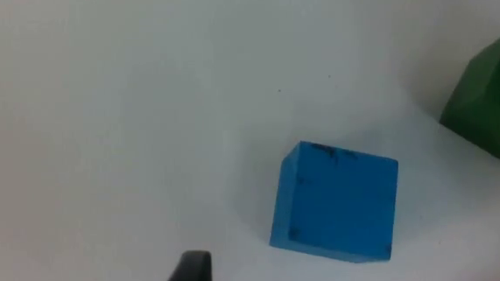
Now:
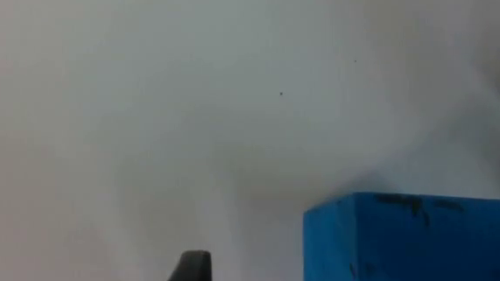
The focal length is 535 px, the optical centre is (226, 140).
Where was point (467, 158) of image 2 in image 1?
[389, 145]
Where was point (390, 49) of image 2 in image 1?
[352, 72]
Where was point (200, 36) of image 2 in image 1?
[235, 51]
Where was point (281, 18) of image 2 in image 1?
[286, 46]
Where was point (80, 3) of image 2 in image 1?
[166, 23]
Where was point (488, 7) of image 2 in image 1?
[421, 53]
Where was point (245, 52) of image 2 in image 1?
[261, 63]
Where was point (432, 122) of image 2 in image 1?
[371, 120]
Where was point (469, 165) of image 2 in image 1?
[390, 149]
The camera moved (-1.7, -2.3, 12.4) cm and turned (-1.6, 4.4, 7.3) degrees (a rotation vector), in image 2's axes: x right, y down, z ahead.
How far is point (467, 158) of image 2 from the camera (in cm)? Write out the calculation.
In image 1: (389, 145)
Lens distortion: small
Corrected for the turn = (389, 145) rotated by (1.6, -4.4, -7.3) degrees = (344, 112)
Parallax in x = 344 - 467 = -123 px
Pixels from centre = 344 - 226 = 118 px
Depth = (focal length · move right - pixels from centre · move ahead) / parallax = (535 · (-1.7) - 118 · 12.4) / (-123) = (-909.5 - 1463.2) / (-123) = -2372.7 / (-123) = 19.3 cm
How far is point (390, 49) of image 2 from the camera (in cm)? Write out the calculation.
In image 1: (352, 72)
Lens distortion: small
Corrected for the turn = (352, 72) rotated by (1.6, -4.4, -7.3) degrees = (299, 45)
Parallax in x = 299 - 390 = -91 px
Pixels from centre = 299 - 226 = 73 px
Depth = (focal length · move right - pixels from centre · move ahead) / parallax = (535 · (-1.7) - 73 · 12.4) / (-91) = (-909.5 - 905.2) / (-91) = -1814.7 / (-91) = 19.9 cm
